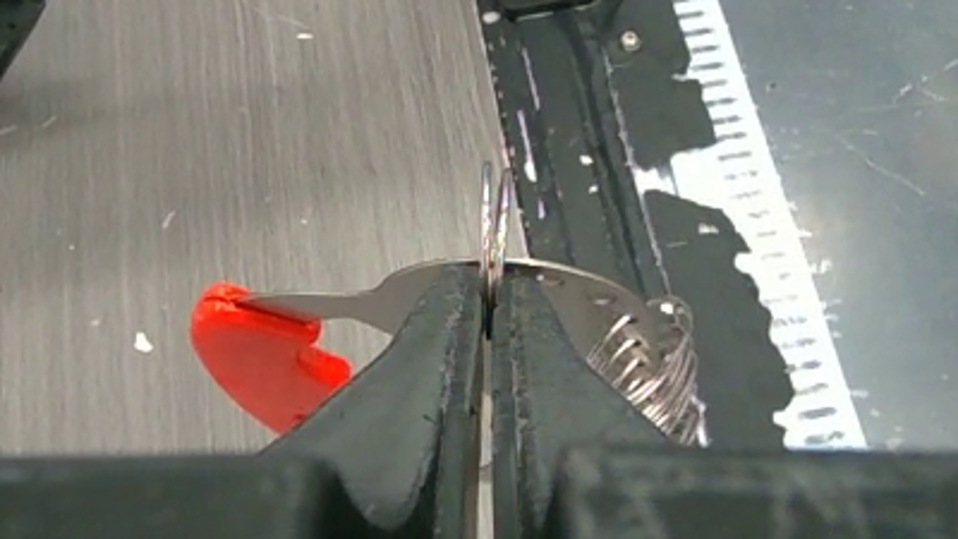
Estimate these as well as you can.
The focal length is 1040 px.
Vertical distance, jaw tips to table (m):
0.33
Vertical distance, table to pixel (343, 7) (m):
0.00
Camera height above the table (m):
0.47
